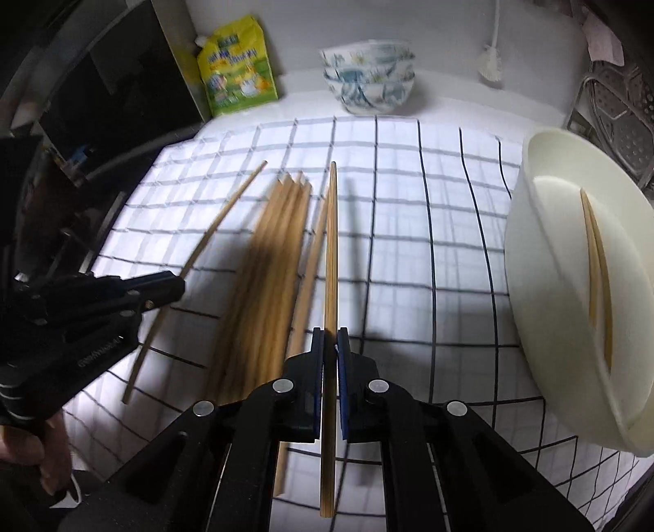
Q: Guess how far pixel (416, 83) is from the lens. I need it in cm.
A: Approximately 29.4 centimetres.
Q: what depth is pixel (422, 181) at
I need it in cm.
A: That's 20.9 centimetres.
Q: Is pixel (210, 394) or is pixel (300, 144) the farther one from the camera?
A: Farther: pixel (300, 144)
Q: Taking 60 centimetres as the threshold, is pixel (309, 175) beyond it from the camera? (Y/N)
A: N.
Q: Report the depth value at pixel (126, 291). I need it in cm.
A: 11.0 centimetres or so.
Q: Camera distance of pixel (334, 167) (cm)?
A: I'd say 20.1 centimetres.
